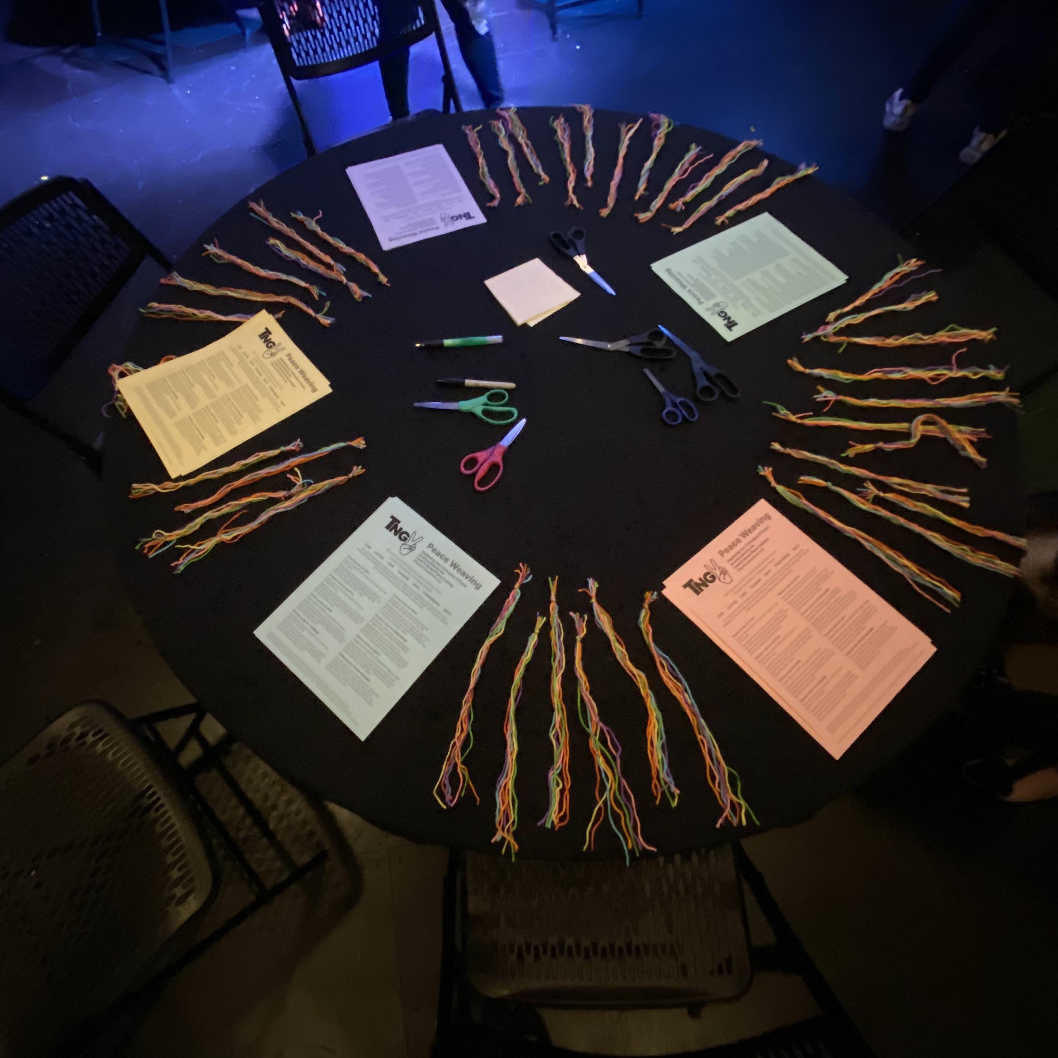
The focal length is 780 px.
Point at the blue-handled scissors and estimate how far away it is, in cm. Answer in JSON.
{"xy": [634, 344], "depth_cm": 119.3}
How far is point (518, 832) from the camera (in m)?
0.93
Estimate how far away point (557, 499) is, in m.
1.09
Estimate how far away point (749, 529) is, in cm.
107.4
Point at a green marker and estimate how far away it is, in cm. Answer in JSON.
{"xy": [460, 341], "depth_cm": 119.5}
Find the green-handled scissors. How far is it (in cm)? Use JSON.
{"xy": [479, 407], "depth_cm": 115.2}
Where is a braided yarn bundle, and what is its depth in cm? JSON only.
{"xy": [557, 727], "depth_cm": 96.1}
